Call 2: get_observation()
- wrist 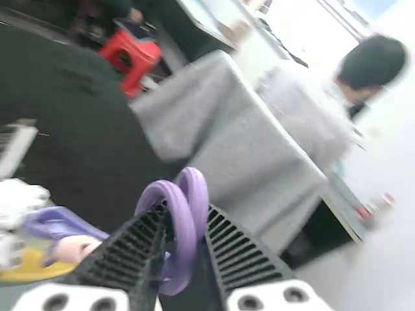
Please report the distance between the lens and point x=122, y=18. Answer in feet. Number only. 5.8
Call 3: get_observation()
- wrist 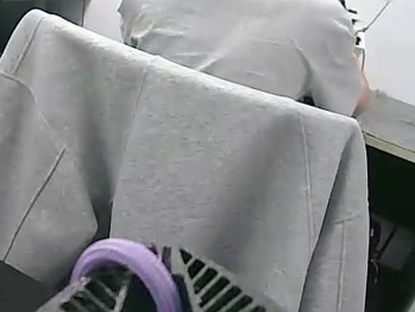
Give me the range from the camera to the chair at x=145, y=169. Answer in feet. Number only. 2.2
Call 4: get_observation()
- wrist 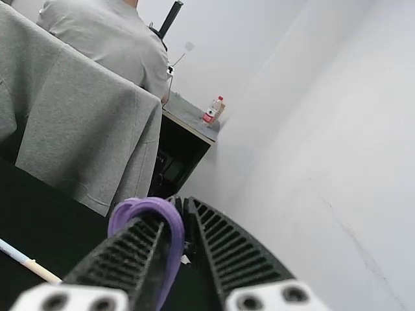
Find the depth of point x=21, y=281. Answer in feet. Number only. 1.4
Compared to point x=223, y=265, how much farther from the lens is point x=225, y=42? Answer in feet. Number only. 6.3
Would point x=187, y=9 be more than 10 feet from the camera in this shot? No.
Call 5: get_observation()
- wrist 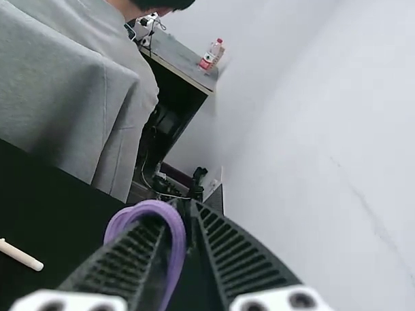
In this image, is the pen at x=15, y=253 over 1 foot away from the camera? Yes.
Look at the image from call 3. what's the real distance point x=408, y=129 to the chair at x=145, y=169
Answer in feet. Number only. 3.7
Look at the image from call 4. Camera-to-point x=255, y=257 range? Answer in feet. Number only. 0.3
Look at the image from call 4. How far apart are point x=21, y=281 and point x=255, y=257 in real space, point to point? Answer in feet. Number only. 1.5
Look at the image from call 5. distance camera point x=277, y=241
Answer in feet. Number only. 2.9
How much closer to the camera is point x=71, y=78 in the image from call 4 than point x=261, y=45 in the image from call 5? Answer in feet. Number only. 3.5
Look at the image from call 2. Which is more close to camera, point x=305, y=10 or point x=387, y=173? point x=387, y=173
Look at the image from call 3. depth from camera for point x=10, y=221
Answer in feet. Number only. 2.4
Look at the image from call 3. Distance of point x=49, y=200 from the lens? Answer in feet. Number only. 2.3
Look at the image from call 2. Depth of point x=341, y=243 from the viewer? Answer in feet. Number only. 5.3
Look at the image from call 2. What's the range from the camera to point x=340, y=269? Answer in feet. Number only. 5.5
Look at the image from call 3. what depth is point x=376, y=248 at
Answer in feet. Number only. 5.7
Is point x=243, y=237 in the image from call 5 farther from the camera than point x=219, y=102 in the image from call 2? No.
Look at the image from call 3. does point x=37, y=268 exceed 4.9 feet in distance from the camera No.
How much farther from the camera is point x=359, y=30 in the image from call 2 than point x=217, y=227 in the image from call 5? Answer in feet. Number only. 5.9
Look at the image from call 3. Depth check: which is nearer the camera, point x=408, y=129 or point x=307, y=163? point x=307, y=163
